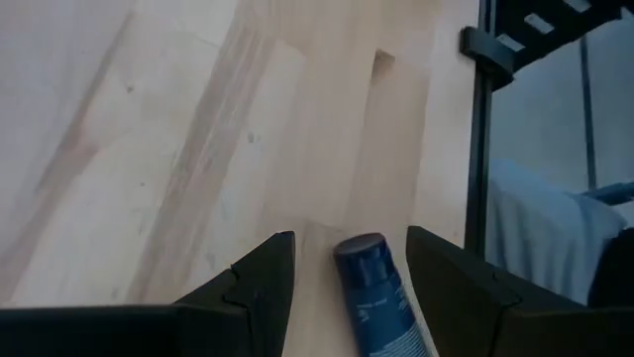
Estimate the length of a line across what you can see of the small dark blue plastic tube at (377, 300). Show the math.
Physical span ≈ 3.0 cm
Edges: (348, 312), (404, 291)
Span in pixels = √((404 − 348)² + (312 − 291)²) = 60 px
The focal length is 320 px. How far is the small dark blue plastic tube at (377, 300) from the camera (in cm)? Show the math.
Distance = focal length × physical span ÷ span in pixels = 320 × 3.0 ÷ 60 = 16.0 cm
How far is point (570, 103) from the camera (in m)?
1.796
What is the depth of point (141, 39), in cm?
16.2
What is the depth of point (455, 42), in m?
0.260
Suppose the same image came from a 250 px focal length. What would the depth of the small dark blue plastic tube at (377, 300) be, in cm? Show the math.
Distance = focal length × physical span ÷ span in pixels = 250 × 3.0 ÷ 60 = 12.5 cm
